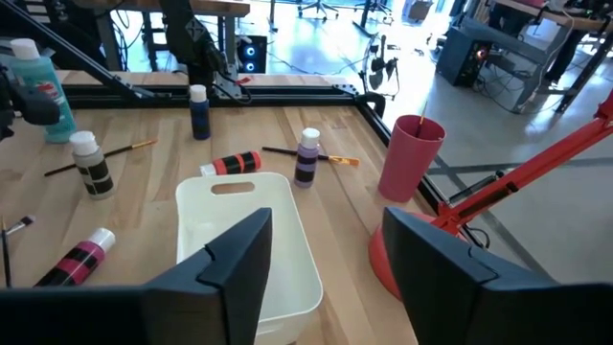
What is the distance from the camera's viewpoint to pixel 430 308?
0.078 metres

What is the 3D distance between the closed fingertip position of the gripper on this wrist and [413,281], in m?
0.032

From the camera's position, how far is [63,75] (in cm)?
72.3

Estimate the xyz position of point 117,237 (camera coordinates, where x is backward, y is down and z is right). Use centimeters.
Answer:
(-40.3, 8.8, -24.4)

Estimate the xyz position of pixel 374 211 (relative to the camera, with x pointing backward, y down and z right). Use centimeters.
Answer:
(-49.9, 6.7, 11.1)

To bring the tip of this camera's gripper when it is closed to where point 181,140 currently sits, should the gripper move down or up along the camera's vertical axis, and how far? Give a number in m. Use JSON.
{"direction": "up", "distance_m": 0.073}

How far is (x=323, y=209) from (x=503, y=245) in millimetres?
1545

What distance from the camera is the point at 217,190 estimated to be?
16.60 inches

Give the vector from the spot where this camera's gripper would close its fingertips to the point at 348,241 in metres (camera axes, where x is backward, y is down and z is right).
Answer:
(-0.337, 0.084, 0.051)

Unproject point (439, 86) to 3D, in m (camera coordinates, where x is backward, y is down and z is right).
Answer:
(-3.275, -0.871, 1.417)

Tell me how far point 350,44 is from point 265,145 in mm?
3767

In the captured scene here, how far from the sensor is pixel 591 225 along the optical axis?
181.5cm

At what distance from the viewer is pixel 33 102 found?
36.1 cm

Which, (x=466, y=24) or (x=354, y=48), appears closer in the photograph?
(x=466, y=24)

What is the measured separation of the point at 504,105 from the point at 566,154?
3.290 meters

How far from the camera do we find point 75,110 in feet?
2.031

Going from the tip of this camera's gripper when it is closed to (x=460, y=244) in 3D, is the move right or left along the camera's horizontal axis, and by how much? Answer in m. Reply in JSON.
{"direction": "right", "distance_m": 0.028}

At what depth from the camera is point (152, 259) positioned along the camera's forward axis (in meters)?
0.384

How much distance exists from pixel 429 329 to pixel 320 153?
1.716 ft

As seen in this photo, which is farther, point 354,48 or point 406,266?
point 354,48

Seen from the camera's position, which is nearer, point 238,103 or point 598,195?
point 238,103

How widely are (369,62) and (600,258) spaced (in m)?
1.891

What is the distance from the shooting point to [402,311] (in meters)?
0.371

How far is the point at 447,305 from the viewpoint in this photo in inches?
2.80

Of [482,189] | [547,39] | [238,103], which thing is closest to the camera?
[482,189]

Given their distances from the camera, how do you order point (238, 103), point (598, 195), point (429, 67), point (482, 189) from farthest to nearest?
1. point (429, 67)
2. point (598, 195)
3. point (238, 103)
4. point (482, 189)

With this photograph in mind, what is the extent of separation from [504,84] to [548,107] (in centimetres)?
49.1
